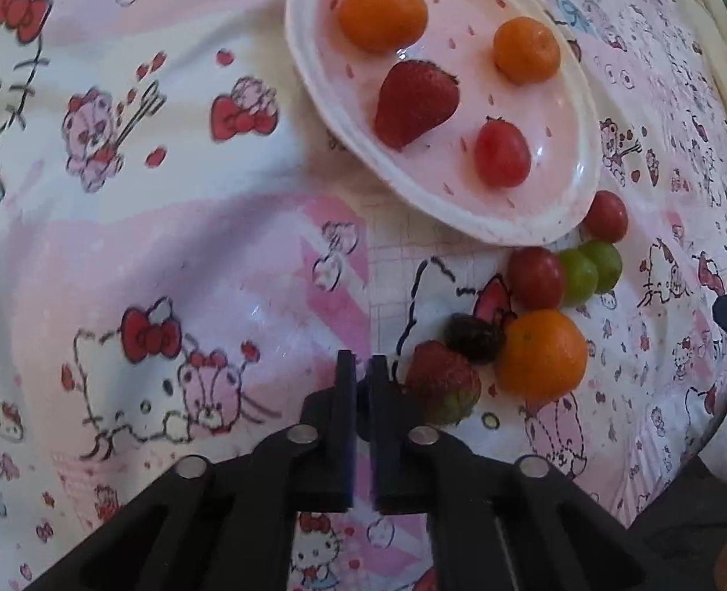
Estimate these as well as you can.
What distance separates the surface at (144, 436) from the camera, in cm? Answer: 10.3
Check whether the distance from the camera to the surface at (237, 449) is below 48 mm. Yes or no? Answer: No.
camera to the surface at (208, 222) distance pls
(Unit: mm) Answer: 107
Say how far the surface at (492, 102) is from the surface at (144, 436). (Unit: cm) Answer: 23.3
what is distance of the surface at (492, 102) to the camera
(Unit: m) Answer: 0.174
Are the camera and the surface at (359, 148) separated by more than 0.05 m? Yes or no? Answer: Yes.
